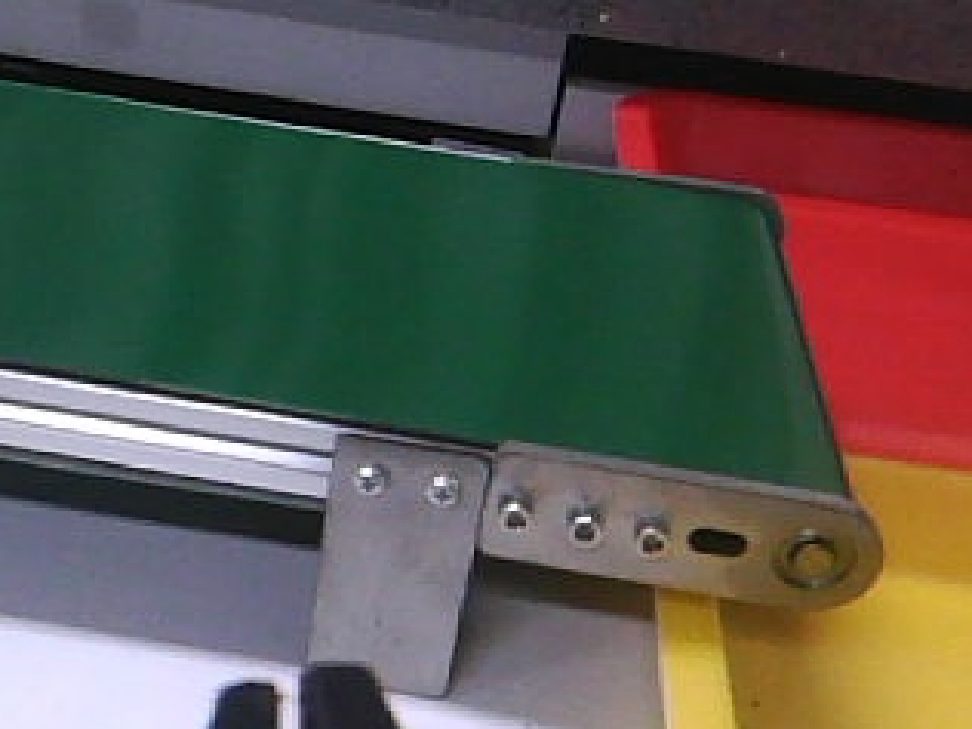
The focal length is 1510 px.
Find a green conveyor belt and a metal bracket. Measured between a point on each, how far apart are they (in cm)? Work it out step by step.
Green conveyor belt: at (342, 278), depth ≈ 37.4 cm
Metal bracket: at (398, 552), depth ≈ 33.1 cm
Gap in the image plane ≈ 6.4 cm
Depth gap = 37.4 − 33.1 = 4.3 cm
Straight-line distance = √(gap in the image plane² + depth gap²) = √(6.4² + 4.3²) = 7.7 cm
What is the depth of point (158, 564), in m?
0.38
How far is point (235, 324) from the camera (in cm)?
35.0
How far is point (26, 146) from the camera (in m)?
0.42
